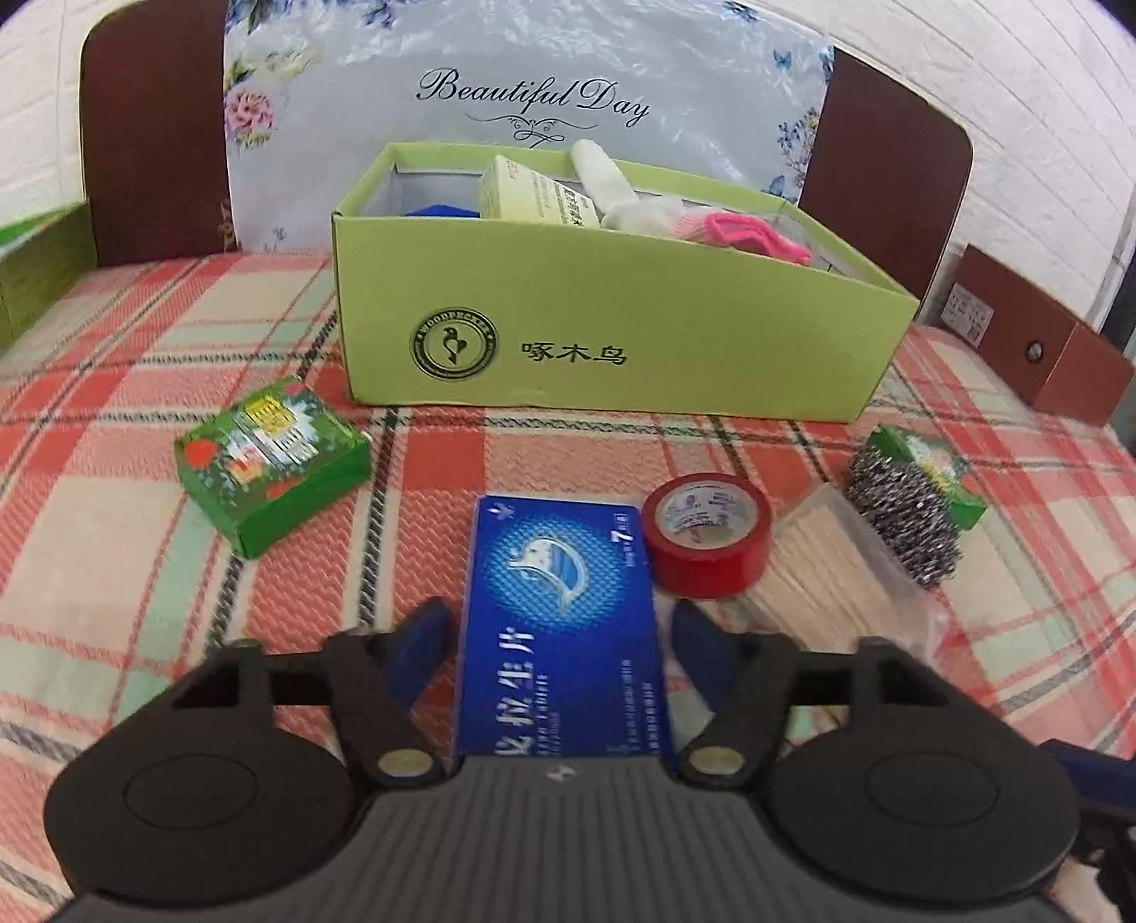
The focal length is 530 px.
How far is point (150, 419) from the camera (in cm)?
19.2
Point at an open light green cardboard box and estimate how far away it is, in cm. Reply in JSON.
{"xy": [611, 341], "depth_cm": 21.4}
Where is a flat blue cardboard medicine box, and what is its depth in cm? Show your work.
Position in the image: (565, 611)
Endpoints: (463, 624), (656, 629)
Size in the image = sqrt((656 - 463)**2 + (629 - 624)**2) = 193 px
Real size ~ 5.4 cm
Distance = focal length * real size / size in the image = 530 * 5.4 / 193 = 14.8 cm
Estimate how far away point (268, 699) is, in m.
0.070
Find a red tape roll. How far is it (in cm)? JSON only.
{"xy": [707, 533], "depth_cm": 16.9}
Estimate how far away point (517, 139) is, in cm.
33.1
